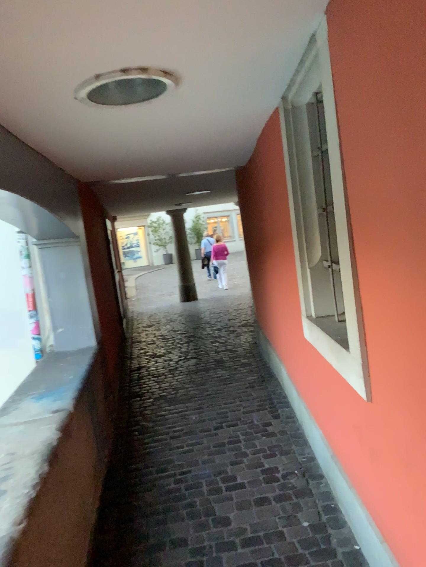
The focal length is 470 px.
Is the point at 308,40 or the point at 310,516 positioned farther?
the point at 310,516

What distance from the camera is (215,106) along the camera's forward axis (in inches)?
86.9

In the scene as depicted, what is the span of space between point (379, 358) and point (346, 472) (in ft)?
2.90

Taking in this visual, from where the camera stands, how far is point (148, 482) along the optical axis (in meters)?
2.69

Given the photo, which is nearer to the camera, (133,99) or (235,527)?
(133,99)

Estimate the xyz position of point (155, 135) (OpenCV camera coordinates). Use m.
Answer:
(-0.31, -0.77, 2.57)

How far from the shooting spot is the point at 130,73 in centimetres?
160

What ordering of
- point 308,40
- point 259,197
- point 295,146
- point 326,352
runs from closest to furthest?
point 308,40 < point 326,352 < point 295,146 < point 259,197

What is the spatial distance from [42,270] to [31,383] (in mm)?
1089

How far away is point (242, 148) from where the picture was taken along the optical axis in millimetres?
3449

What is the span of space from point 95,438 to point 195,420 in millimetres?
1002

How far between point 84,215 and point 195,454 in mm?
2023

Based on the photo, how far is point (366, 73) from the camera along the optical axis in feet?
3.82

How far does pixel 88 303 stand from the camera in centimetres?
366

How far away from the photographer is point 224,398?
3938mm

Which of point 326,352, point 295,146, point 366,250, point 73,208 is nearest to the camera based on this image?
point 366,250

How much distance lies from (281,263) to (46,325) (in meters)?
2.01

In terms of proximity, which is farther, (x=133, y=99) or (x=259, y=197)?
(x=259, y=197)

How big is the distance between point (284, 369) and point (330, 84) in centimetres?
270

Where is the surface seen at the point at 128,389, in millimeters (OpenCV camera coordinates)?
(-777, 1051, 4418)

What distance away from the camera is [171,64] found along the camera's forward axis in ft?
5.25

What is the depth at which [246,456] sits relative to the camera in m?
2.87

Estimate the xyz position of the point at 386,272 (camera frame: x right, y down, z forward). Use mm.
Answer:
(462, -13, 1258)
